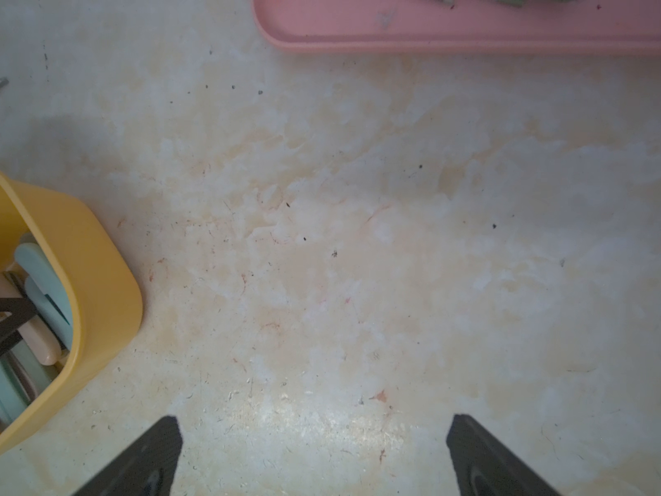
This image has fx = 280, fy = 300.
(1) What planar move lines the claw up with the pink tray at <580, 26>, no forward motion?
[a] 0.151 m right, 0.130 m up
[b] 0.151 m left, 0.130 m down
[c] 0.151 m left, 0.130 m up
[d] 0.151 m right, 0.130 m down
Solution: a
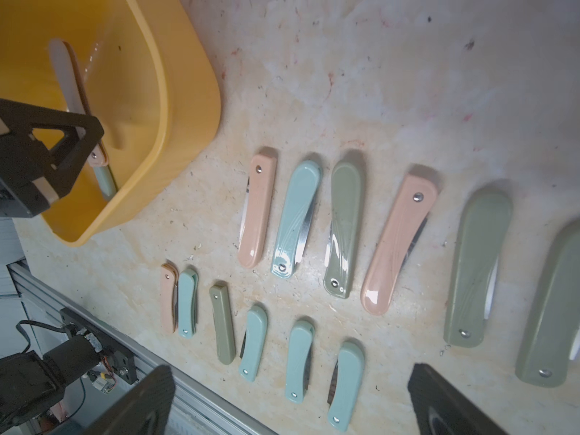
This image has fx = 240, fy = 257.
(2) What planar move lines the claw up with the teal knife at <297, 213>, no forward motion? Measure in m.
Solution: 0.001 m right, 0.013 m up
